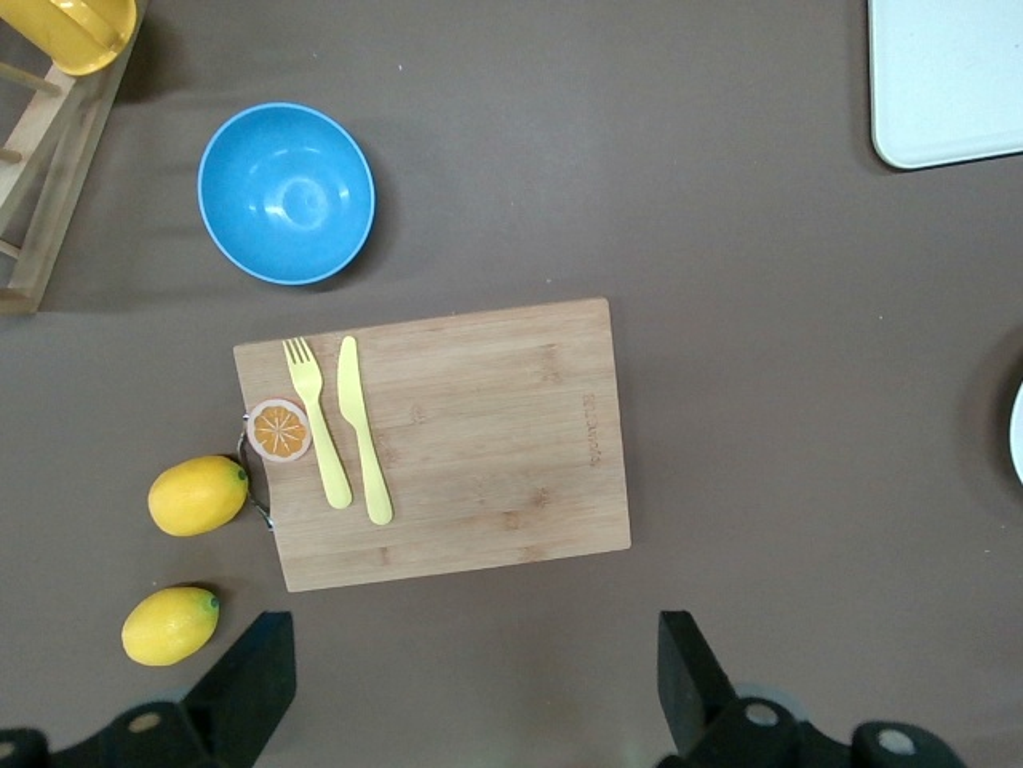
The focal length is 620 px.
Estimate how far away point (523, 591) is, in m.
0.60
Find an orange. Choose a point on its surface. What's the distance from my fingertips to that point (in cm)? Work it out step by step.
Where the fingertips would meet: pixel (477, 625), depth ~ 16.4 cm
Orange: pixel (278, 432), depth ~ 54.8 cm
Ahead = object depth - fingertip depth = 54.8 - 16.4 = 38.4 cm
Right of the fingertips ~ -20.0 cm
Down from the fingertips ~ -2.5 cm
Total distance = sqrt(ahead**2 + right**2 + down**2) = sqrt(38.4**2 + (-20.0)**2 + (-2.5)**2) = 43.4 cm
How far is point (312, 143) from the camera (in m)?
0.50
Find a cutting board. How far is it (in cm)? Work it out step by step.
Location: (491, 407)
Edge pixels: (266, 467), (620, 423)
Size in the image = sqrt((620 - 266)**2 + (467 - 423)**2) = 357 px
Real size ~ 32.2 cm
Distance = focal length * real size / size in the image = 620 * 32.2 / 357 = 55.9 cm
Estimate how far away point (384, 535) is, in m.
0.57
